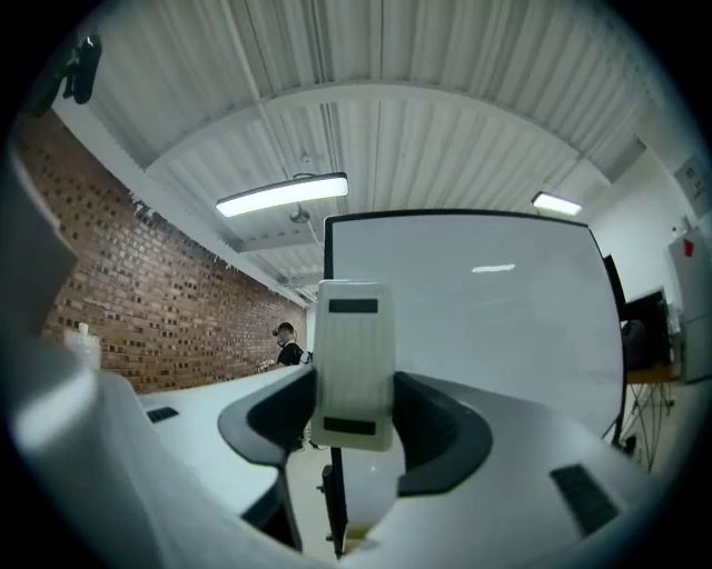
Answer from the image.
The z-distance from the camera to pixel (230, 142) is 1019 millimeters.
Pixel (453, 216) has a depth from the camera of 392 millimeters.
The direct distance between pixel (330, 415) and pixel (294, 341) works out to 2295 millimeters.
Measured from the camera, pixel (294, 341) is 2109 millimeters away.
The depth of pixel (318, 340) is 97 millimeters.
